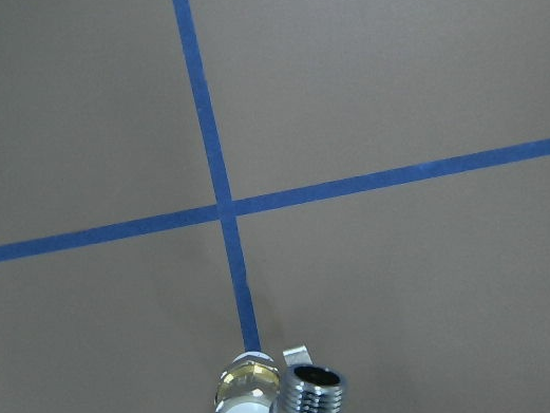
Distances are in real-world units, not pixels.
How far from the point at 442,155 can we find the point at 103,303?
232 millimetres

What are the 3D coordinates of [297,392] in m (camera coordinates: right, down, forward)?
(0.007, 0.056, 0.148)

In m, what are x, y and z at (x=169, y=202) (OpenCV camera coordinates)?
(-0.067, -0.003, 0.306)

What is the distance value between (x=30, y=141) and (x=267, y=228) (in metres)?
0.162

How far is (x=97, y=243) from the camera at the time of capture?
30.7 centimetres

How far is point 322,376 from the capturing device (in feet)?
0.517

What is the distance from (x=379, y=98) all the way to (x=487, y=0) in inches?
3.52

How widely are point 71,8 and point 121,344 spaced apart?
0.216 metres

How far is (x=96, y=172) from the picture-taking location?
12.04 inches

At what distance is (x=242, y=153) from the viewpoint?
305mm

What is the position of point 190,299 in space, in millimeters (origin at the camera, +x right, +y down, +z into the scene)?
(-53, 59, 308)

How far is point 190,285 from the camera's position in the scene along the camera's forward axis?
0.308 m

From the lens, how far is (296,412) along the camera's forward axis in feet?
0.486

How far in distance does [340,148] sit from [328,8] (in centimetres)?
8.7

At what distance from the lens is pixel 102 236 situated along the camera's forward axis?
1.008 feet

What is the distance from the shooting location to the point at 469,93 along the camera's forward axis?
11.95 inches

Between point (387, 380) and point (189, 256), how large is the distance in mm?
146

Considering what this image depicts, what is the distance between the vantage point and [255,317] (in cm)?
30.8
